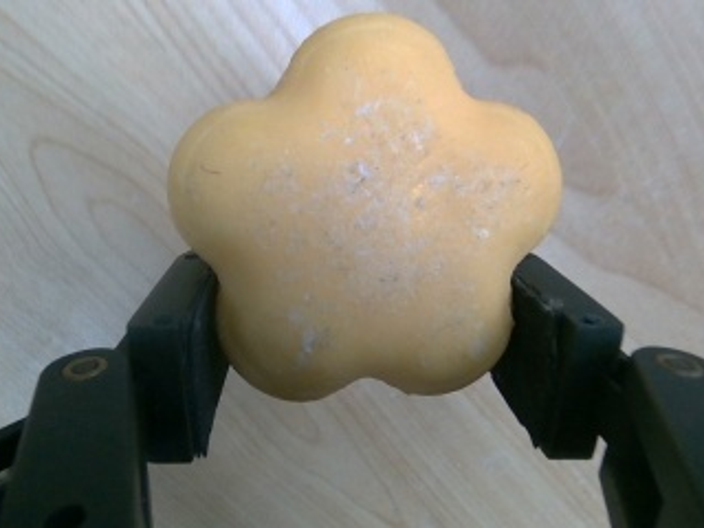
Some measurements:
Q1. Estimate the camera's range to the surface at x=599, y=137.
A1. 5.9 inches

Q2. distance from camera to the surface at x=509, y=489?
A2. 6.9 inches

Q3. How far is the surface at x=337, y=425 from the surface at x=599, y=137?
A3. 4.9 inches

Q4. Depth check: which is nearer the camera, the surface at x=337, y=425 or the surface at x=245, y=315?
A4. the surface at x=245, y=315

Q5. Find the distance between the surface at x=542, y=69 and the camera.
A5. 5.6 inches

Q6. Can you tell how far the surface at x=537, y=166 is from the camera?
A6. 2.8 inches

